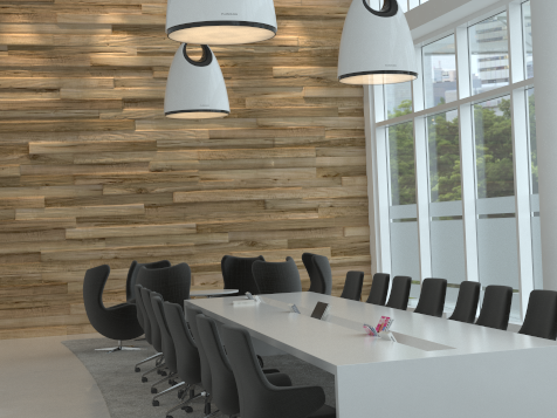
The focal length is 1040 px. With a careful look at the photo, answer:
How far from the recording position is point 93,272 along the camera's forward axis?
1371 cm

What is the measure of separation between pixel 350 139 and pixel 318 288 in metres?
3.80

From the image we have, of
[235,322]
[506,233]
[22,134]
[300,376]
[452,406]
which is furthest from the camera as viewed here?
[22,134]

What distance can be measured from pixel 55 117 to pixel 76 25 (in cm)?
150

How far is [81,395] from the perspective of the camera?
1030 centimetres

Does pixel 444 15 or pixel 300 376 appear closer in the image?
pixel 300 376

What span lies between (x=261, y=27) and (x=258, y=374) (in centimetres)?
322

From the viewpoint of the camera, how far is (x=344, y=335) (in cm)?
744

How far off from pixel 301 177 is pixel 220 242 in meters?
1.73

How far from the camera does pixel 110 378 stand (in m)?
11.2

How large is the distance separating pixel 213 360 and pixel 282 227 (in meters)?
10.4

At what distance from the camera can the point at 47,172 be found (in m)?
16.7

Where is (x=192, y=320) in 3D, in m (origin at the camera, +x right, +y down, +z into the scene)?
(-0.62, 0.81, 7.71)

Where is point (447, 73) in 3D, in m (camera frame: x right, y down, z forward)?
(2.47, -1.99, 15.06)

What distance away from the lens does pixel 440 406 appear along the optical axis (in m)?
6.00

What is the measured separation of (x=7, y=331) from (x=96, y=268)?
3.51 meters

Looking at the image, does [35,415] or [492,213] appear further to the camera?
[492,213]

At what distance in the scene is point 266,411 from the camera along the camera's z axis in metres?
5.97

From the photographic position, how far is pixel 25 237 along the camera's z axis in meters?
16.6

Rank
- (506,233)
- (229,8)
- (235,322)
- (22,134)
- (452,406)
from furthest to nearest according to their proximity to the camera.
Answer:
1. (22,134)
2. (506,233)
3. (235,322)
4. (229,8)
5. (452,406)

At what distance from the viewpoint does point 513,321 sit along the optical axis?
506 inches

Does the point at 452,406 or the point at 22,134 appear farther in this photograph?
the point at 22,134

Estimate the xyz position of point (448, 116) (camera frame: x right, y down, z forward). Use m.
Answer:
(2.50, -1.36, 15.08)
